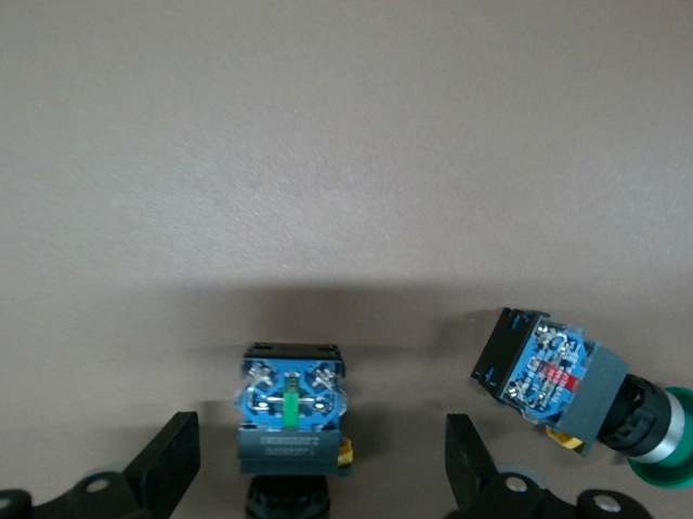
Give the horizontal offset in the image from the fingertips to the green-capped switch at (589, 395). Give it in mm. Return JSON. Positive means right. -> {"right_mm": 93}
